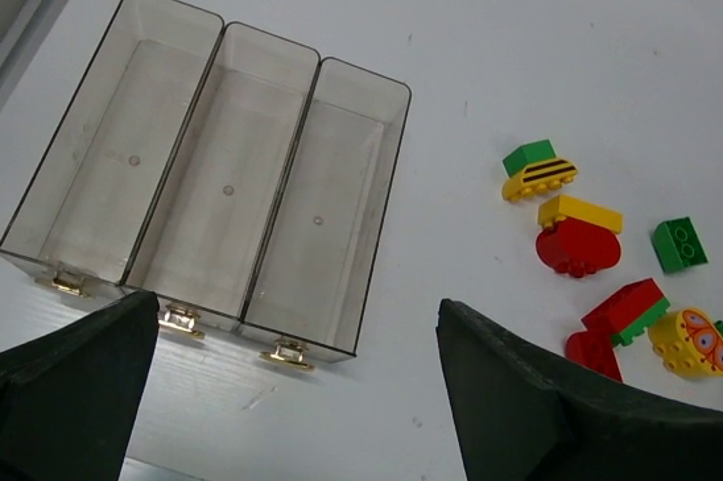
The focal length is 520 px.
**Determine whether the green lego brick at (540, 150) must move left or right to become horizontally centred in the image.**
left

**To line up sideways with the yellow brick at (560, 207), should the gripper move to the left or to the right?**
right

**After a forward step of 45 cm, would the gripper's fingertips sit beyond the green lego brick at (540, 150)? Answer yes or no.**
yes

